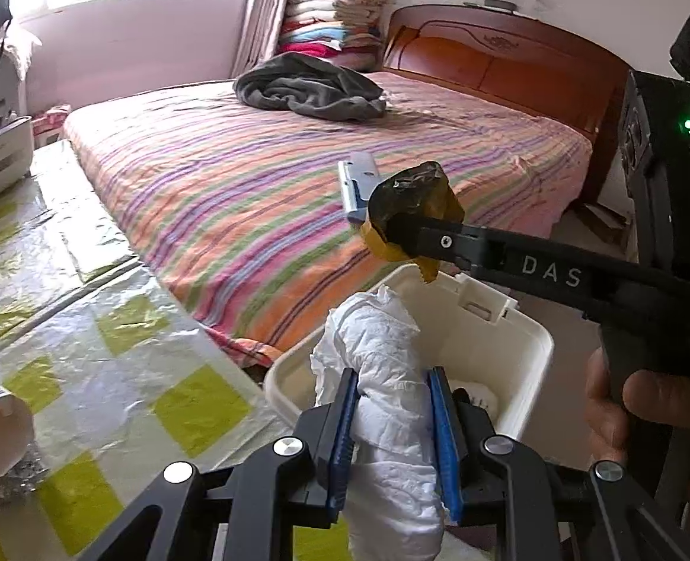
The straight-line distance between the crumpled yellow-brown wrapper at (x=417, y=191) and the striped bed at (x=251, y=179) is 0.375 m.
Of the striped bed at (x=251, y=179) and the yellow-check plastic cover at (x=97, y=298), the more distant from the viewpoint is the striped bed.
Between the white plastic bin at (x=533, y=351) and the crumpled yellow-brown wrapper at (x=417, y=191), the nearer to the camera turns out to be the crumpled yellow-brown wrapper.
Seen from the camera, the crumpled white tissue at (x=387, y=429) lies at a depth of 0.093 m.
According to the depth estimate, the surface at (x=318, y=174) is 0.511 m from the camera.
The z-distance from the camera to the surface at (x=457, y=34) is 1.871 m.
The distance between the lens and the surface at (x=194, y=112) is 0.838 m.
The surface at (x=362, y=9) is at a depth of 2.113 m.
